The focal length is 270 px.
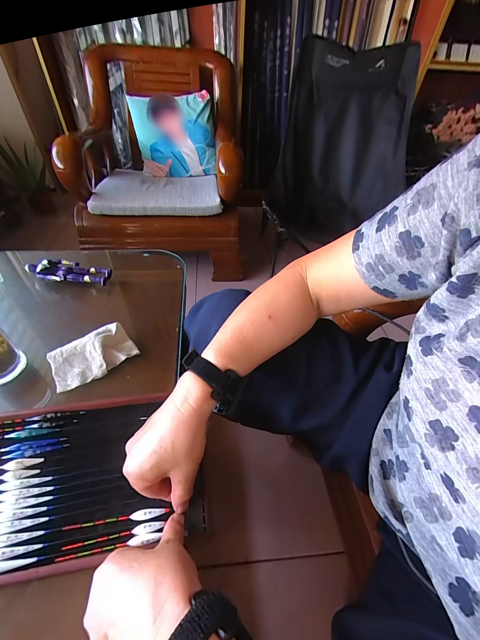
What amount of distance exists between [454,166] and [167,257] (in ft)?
1.97

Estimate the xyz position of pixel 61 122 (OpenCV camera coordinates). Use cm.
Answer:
(-104.6, -115.9, 160.4)

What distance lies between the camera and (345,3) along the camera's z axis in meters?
1.47

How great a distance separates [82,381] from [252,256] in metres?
1.02

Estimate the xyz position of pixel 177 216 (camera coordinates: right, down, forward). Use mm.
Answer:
(-261, -429, 1136)

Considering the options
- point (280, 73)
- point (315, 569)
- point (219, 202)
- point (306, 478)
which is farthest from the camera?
point (280, 73)

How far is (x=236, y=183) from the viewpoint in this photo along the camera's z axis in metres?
1.07

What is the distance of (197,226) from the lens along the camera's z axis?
116.9 cm

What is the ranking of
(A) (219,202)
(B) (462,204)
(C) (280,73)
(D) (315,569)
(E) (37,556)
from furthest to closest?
(C) (280,73), (A) (219,202), (D) (315,569), (E) (37,556), (B) (462,204)

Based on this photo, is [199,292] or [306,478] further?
[199,292]

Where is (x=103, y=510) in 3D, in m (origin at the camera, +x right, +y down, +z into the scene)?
(-0.157, 0.219, 0.314)

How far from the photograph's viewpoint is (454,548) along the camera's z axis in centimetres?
22.3

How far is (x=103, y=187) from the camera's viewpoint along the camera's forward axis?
117.4 cm

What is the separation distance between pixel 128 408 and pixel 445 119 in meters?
2.34

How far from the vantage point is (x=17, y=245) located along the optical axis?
1669mm

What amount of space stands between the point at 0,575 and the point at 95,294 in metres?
0.46

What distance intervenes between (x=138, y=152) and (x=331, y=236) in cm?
102.8

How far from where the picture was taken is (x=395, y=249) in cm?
24.0

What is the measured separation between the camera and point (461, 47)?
1.46 metres

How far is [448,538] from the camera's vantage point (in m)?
0.23

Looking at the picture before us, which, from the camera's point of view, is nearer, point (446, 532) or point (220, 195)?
point (446, 532)

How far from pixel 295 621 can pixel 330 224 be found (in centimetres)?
130.5

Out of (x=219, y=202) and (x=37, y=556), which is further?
(x=219, y=202)
